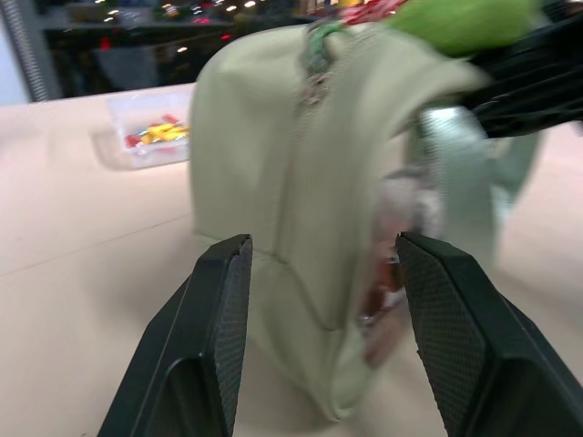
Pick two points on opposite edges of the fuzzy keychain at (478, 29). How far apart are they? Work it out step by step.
Actual size ≈ 4.3 cm
Edge pixels: (395, 29), (530, 29)
Apparent size = 530 − 395 = 135 px
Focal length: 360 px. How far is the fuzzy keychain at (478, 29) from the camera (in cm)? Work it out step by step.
Distance from the camera = focal length × actual size ÷ apparent size = 360 × 4.3 ÷ 135 = 11.5 cm
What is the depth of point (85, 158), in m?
0.373
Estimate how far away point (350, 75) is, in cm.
11.2
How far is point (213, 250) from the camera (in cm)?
8.8
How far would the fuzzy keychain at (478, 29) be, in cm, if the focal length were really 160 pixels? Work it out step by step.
Distance from the camera = focal length × actual size ÷ apparent size = 160 × 4.3 ÷ 135 = 5.1 cm
